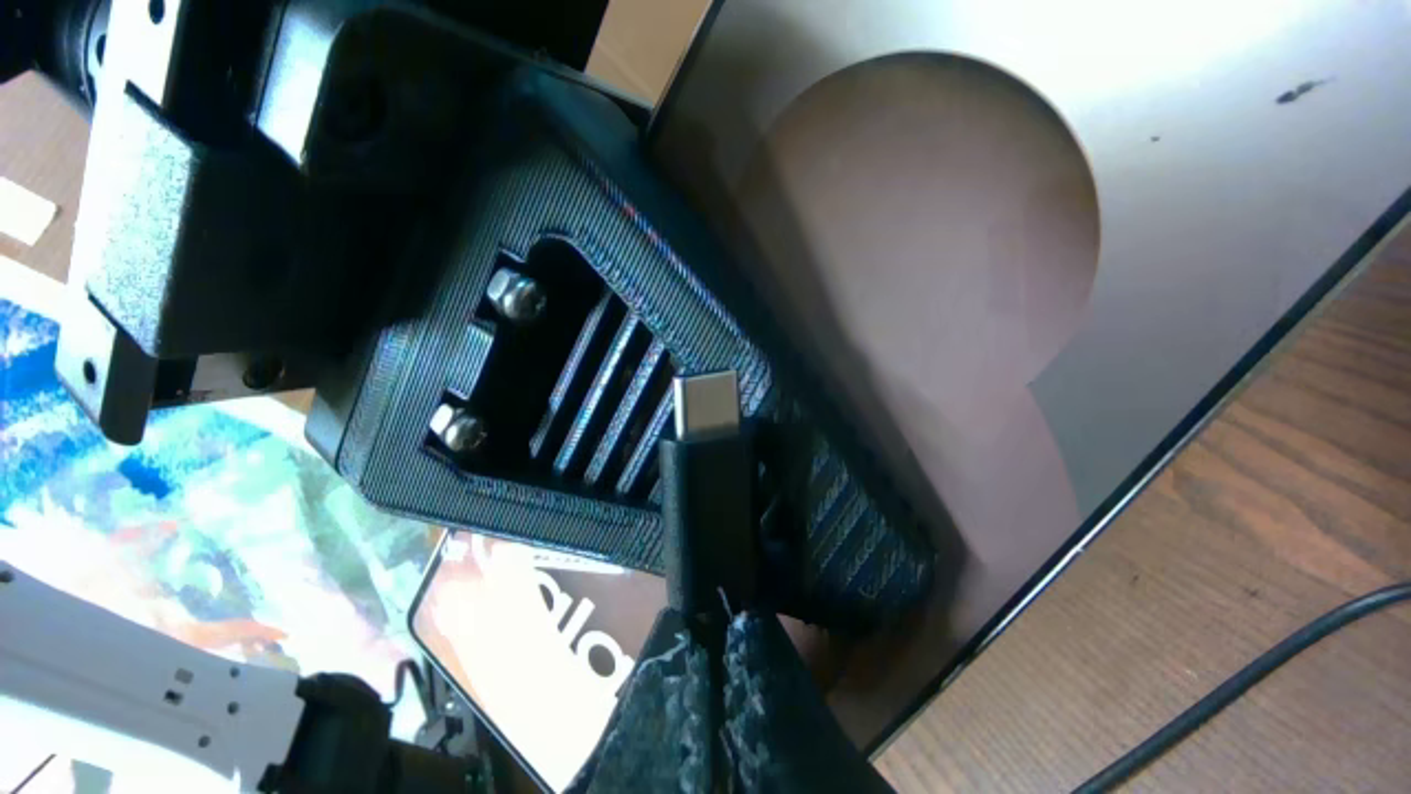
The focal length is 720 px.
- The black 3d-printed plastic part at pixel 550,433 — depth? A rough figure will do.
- Somewhere near 10 cm.
